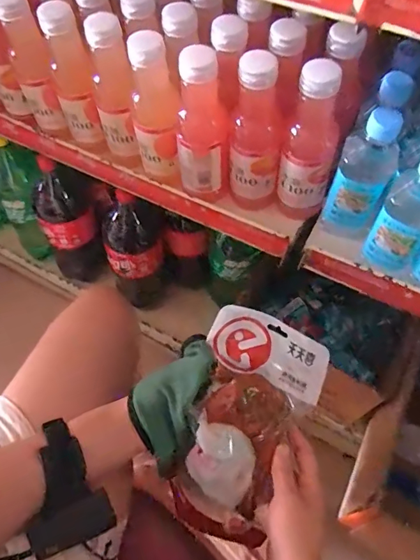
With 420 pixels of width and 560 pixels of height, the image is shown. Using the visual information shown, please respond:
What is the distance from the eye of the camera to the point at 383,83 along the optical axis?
0.462 metres

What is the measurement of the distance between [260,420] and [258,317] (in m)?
0.101

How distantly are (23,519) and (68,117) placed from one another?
19.13 inches

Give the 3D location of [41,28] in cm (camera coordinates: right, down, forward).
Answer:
(-19.4, -29.0, 49.8)

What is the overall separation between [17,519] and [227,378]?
22.0cm

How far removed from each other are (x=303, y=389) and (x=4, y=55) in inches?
22.29

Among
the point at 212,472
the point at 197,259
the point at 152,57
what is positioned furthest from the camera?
the point at 197,259

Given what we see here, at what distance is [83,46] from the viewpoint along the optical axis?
0.509 m

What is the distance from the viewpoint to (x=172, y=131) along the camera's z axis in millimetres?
529

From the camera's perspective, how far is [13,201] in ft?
2.608

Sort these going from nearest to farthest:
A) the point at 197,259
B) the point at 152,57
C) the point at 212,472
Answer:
the point at 212,472 < the point at 152,57 < the point at 197,259

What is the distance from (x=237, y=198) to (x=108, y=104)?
20.7cm

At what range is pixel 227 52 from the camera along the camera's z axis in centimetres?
46.9

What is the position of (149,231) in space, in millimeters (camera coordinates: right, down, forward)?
(-111, -88, 786)

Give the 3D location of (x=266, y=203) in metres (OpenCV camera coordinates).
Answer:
(0.075, -0.103, 0.578)

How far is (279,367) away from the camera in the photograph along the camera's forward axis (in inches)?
17.53

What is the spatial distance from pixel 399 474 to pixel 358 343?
21.6 cm

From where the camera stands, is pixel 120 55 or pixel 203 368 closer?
pixel 203 368

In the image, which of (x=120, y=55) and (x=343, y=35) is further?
(x=120, y=55)

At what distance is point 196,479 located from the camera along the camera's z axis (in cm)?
42.7

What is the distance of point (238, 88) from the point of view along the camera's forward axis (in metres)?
0.478

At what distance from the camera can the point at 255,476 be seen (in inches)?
16.94

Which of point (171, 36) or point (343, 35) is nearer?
point (343, 35)
